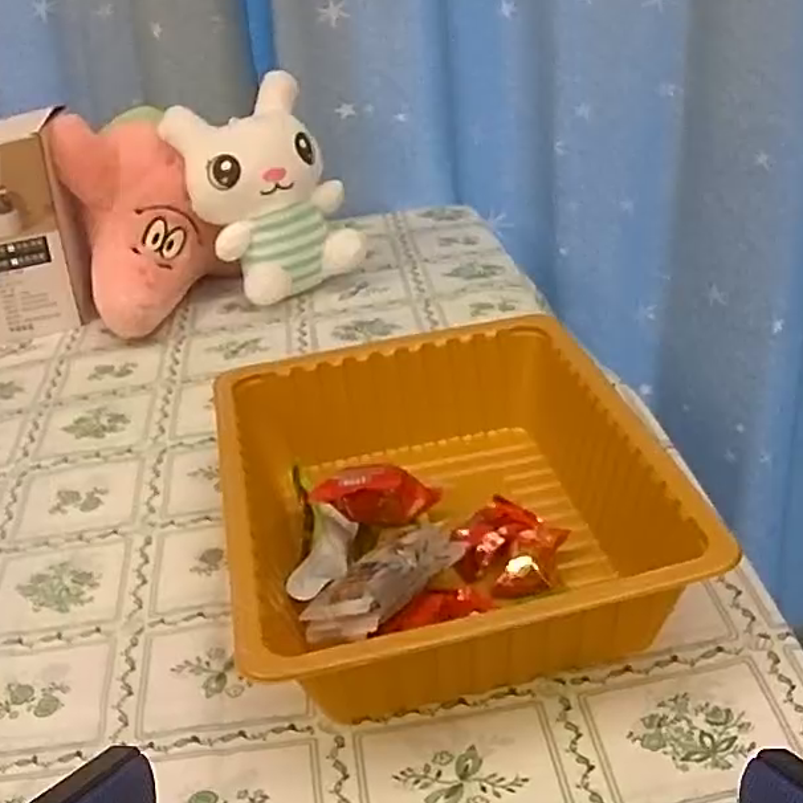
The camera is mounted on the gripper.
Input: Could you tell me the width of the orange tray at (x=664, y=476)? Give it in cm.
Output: about 22.2 cm
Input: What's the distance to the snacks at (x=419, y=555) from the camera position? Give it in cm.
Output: about 47.7 cm
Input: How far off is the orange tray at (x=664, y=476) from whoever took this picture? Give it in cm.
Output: about 47.1 cm
